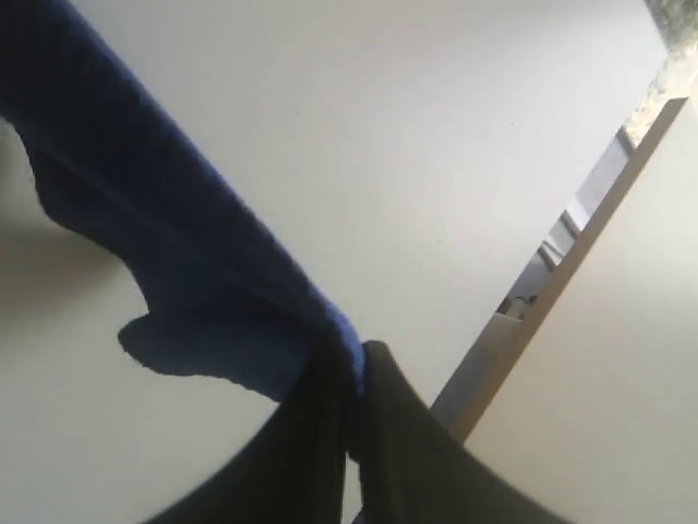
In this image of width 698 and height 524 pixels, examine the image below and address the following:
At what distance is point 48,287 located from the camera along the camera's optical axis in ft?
1.054

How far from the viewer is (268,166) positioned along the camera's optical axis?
37.9 cm

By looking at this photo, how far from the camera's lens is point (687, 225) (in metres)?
0.658

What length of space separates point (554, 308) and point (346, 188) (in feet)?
0.908

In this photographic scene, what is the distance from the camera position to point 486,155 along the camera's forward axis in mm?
479

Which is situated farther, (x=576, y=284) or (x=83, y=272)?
(x=576, y=284)

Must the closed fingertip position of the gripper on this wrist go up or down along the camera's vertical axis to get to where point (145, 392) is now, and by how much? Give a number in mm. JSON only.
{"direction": "down", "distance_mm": 66}

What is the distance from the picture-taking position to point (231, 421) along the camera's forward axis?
384mm

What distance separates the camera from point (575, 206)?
1.788 ft

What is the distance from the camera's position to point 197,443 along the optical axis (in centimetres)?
37.3

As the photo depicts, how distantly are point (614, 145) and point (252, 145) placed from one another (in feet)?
1.301

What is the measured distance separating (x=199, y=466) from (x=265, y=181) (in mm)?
203

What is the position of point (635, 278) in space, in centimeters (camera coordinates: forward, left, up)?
(61.7, -32.7, -4.4)

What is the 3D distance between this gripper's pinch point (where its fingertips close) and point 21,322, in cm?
27.4

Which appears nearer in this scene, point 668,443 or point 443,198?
point 443,198

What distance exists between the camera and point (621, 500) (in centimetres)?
63.7

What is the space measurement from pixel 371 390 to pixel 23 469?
0.322m

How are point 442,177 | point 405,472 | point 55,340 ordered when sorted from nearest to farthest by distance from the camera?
1. point 405,472
2. point 55,340
3. point 442,177

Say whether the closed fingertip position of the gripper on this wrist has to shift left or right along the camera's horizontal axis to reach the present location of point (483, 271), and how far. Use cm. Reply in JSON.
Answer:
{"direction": "right", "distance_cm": 12.2}

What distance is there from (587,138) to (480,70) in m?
0.152

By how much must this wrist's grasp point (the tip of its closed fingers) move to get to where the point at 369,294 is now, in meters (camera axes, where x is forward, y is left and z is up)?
(0.310, -0.016, -0.010)

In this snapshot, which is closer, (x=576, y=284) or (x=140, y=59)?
(x=140, y=59)

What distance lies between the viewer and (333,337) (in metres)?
0.117

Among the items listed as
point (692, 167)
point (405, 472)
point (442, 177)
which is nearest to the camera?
point (405, 472)

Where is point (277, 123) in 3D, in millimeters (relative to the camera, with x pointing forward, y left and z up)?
(380, 49, 82)

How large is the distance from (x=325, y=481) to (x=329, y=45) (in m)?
0.369

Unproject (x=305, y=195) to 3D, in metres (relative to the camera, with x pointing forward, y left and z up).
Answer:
(0.395, 0.031, 0.033)
